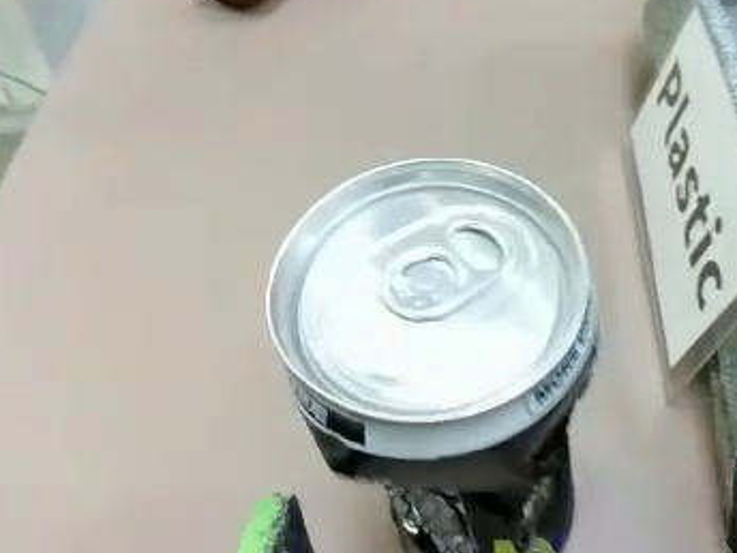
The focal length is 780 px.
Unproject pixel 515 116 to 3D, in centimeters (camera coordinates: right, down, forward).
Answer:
(6.3, -7.0, 32.9)

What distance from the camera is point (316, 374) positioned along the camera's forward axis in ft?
0.401

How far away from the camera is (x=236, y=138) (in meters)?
0.348

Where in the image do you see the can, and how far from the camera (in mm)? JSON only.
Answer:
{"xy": [435, 344], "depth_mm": 120}

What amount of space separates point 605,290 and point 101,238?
0.209 metres

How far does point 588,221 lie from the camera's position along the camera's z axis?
28.8 cm

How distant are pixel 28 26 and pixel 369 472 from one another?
1722 mm

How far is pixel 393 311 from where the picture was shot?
0.408 feet

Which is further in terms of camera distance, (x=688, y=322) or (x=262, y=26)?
(x=262, y=26)

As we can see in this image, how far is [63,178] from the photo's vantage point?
35.3cm

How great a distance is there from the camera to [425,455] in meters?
0.116

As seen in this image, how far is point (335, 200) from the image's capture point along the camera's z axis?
140 millimetres

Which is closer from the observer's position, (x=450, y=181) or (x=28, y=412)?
(x=450, y=181)

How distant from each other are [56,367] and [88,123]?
0.143 meters

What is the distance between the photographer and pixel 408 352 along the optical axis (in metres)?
0.120

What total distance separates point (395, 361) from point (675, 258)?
15.8cm

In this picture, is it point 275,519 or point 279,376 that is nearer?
point 275,519

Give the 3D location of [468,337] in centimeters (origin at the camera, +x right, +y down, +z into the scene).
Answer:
(1.5, 0.9, 12.0)
